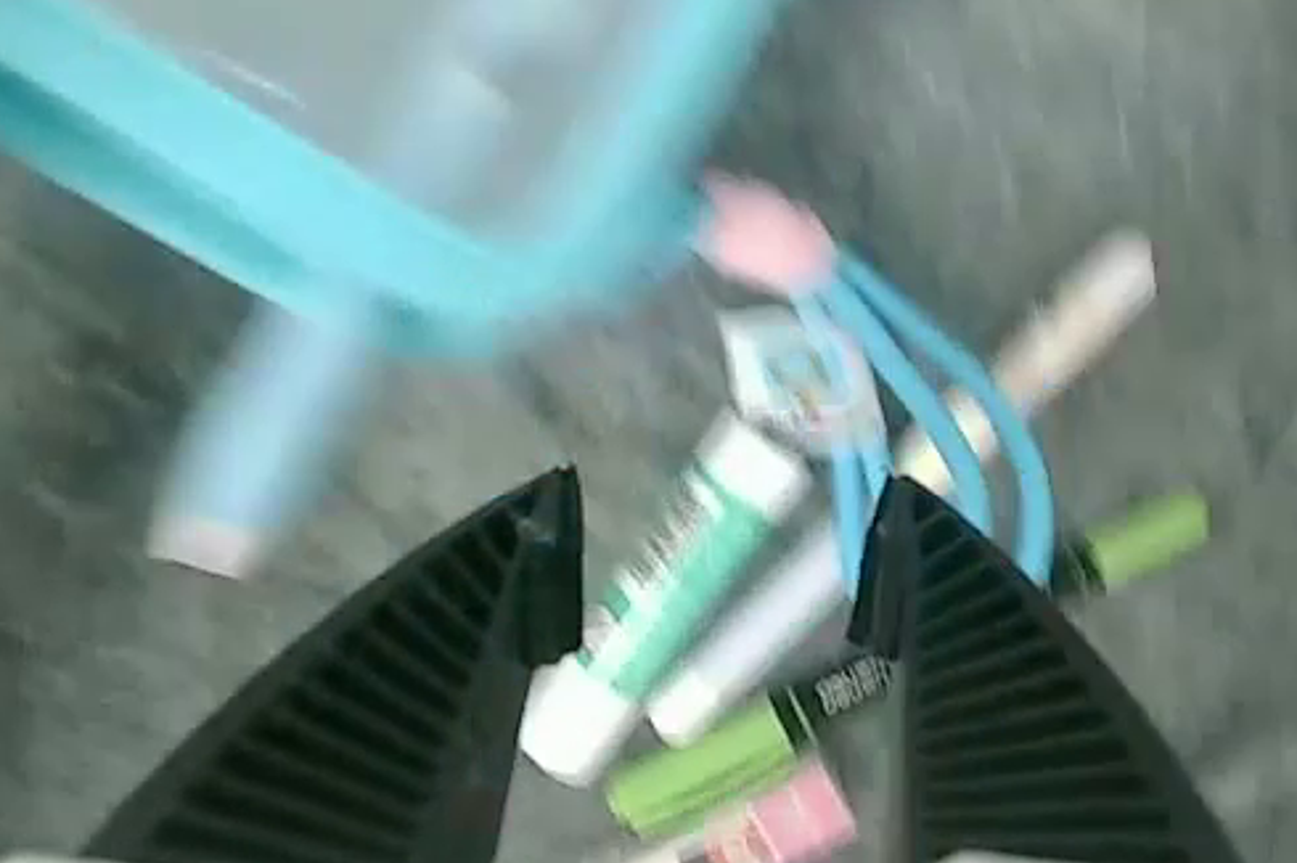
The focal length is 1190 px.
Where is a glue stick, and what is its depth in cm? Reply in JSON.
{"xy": [742, 485], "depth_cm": 24.0}
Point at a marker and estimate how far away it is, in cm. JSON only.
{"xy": [1105, 292], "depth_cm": 25.0}
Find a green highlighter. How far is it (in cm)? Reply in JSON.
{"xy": [753, 750], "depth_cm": 26.2}
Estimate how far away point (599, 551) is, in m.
0.257
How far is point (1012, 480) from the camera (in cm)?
25.7
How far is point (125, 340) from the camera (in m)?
0.250
